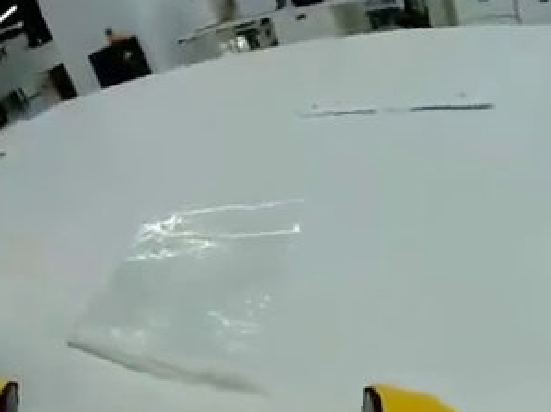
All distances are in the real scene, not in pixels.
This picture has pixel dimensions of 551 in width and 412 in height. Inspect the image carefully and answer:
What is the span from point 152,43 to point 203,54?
485 mm

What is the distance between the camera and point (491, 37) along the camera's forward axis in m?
0.770

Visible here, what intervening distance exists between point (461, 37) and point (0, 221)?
1.065 metres

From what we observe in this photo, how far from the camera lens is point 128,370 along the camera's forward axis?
0.810ft

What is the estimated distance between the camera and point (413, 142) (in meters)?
0.437

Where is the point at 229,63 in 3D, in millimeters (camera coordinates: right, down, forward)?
(-129, -440, 1137)

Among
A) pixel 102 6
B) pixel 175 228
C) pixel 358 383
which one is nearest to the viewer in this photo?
pixel 358 383

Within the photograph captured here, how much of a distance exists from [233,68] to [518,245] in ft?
3.068

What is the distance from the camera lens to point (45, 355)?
0.267 meters

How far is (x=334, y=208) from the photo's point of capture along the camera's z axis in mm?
364

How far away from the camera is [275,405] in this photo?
0.681ft

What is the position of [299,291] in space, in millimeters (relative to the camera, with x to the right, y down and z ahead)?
(19, 64, 286)

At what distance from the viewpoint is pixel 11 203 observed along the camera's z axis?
60.6 cm

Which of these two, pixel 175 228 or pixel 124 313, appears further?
pixel 175 228

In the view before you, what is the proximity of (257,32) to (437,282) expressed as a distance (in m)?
3.739

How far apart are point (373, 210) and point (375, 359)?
0.157m

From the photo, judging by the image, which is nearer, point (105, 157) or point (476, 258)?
point (476, 258)

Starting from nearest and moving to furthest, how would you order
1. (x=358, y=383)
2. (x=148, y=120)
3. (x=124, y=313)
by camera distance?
(x=358, y=383) → (x=124, y=313) → (x=148, y=120)

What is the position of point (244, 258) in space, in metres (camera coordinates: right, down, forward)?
(-0.027, 0.045, 0.333)

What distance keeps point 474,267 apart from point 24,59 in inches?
274.53

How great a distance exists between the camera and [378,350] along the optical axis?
0.226 metres

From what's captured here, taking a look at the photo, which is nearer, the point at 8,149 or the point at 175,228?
the point at 175,228

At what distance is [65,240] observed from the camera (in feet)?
1.424
